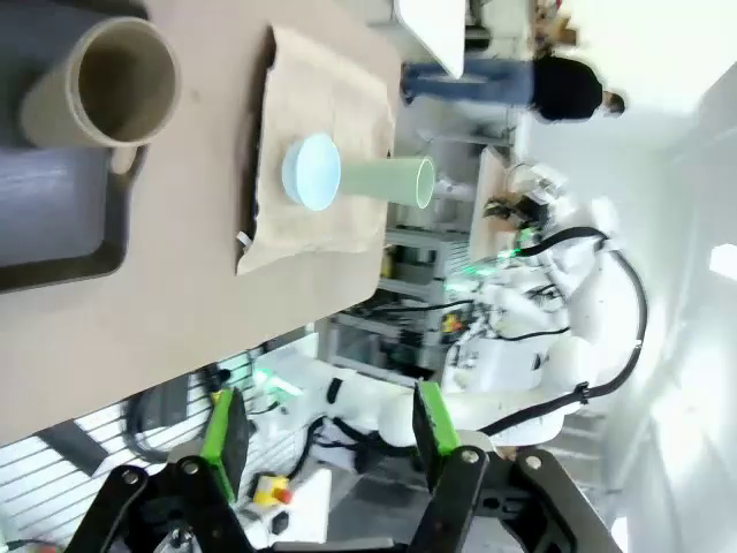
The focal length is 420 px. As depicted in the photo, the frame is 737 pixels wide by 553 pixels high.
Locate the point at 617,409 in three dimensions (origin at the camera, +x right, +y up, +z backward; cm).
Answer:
(302.5, -145.5, -410.5)

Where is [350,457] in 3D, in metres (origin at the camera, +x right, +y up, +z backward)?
(-0.053, -1.024, -2.339)

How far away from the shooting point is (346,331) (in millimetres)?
2873

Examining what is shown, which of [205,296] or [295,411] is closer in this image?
[205,296]

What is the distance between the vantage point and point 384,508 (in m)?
3.41

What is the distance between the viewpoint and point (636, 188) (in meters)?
3.88

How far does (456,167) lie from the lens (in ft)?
13.84

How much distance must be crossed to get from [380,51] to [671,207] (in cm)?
436.5

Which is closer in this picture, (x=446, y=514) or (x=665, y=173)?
(x=446, y=514)

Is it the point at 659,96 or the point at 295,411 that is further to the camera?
the point at 659,96

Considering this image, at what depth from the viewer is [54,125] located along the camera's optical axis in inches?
8.46

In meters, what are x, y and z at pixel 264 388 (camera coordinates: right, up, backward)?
(-0.211, -0.230, -0.893)

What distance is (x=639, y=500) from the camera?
278.4 cm

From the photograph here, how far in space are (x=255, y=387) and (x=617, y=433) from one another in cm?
457.8

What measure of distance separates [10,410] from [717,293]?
12.527 ft

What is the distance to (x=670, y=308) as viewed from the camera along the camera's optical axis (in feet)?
10.85

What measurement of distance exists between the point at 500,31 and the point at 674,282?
309.8 centimetres

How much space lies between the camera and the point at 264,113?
0.52 meters

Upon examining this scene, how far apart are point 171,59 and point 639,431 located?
4.55 meters

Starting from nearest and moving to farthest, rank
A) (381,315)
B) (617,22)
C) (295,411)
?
(295,411)
(381,315)
(617,22)

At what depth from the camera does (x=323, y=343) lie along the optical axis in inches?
103.79

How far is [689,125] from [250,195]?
15.619 feet

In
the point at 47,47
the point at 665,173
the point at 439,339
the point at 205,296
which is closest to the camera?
the point at 47,47
